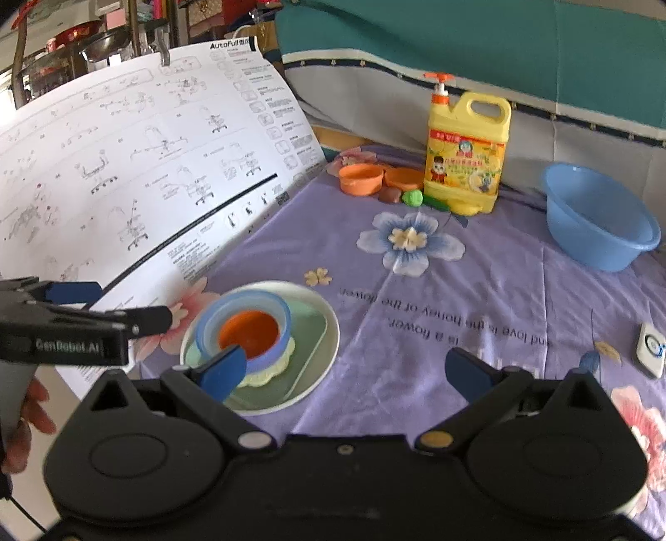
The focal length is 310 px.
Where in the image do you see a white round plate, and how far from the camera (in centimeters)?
(325, 354), 30.9 centimeters

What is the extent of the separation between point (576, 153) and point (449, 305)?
0.487 m

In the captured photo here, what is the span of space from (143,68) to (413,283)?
0.692m

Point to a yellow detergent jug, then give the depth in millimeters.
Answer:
[466, 158], 493 millimeters

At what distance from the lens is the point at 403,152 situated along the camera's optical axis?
25.71 inches

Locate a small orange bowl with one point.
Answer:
(250, 329)

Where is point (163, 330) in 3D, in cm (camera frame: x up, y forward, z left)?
(-3.6, 17.4, 11.7)

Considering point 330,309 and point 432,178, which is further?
point 432,178

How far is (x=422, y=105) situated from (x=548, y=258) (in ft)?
1.356

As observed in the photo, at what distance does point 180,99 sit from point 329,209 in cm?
40.1

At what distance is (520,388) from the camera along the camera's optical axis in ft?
0.240

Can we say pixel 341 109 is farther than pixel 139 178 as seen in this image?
Yes

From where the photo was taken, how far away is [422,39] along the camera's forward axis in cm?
52.3

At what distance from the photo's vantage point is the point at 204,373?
0.093 metres

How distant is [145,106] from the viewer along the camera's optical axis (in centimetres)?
44.5

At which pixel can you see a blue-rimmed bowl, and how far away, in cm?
(246,304), 32.6 cm

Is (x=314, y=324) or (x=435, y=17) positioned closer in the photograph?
(x=314, y=324)

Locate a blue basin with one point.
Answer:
(600,217)

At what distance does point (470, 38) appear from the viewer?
0.458m

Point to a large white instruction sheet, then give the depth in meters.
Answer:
[146, 167], 0.437 meters

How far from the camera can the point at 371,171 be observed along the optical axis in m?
0.637

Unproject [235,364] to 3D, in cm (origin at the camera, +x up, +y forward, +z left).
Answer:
(-3.6, 11.5, 4.4)

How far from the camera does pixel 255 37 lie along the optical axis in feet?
2.165
